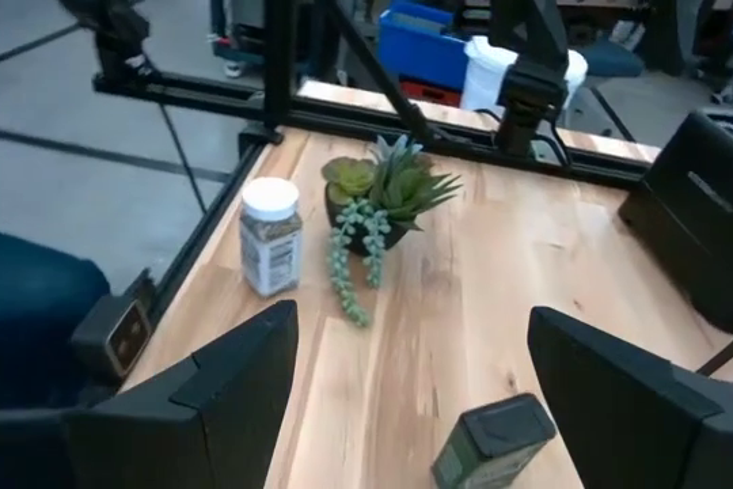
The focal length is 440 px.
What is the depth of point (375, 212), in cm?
43.0
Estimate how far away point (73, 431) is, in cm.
3.6
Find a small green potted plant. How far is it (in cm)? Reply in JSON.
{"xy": [380, 190], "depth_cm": 42.7}
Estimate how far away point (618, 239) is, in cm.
57.6
